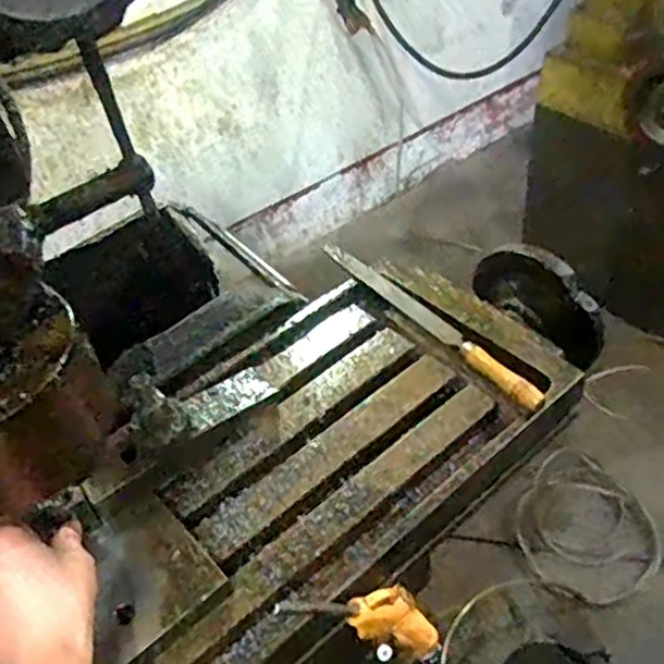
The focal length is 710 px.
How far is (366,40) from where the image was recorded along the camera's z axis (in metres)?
1.940

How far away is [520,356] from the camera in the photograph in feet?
2.034

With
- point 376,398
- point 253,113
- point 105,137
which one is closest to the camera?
point 376,398

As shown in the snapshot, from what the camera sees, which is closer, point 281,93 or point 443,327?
point 443,327

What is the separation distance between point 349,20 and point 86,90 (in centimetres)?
64.8

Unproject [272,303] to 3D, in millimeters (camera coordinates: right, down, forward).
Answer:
(-57, -28, 685)

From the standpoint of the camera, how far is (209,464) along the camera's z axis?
1.873ft

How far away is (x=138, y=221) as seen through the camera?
77.8cm

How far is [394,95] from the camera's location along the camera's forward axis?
6.948ft

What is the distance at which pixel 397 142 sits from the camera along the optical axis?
2.210 meters

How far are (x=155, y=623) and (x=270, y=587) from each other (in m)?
0.079

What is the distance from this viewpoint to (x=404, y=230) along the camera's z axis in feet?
7.711

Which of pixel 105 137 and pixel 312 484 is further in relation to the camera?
pixel 105 137

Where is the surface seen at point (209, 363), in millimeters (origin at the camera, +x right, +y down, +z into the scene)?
(-112, 28, 649)

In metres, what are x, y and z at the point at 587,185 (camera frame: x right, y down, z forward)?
(0.650, -0.373, 1.813)

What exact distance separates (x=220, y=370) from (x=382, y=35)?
59.42 inches

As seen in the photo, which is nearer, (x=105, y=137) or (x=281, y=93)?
(x=105, y=137)

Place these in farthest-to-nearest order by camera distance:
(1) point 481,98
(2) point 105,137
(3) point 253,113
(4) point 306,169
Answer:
(1) point 481,98 > (4) point 306,169 > (3) point 253,113 > (2) point 105,137

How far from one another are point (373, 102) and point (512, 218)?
0.713 m

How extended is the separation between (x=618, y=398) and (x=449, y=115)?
1087 mm

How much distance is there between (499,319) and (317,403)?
19.2cm

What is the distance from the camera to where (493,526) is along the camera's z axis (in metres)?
1.428

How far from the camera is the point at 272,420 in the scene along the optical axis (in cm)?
59.4
